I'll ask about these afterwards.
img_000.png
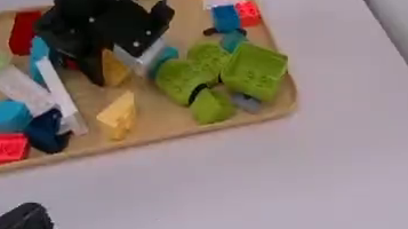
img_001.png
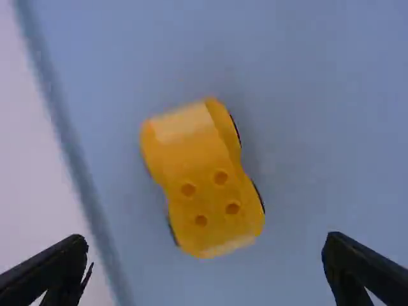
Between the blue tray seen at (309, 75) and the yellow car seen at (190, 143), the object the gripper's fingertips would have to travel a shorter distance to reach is the yellow car.
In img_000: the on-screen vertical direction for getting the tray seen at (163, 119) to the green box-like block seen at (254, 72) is up
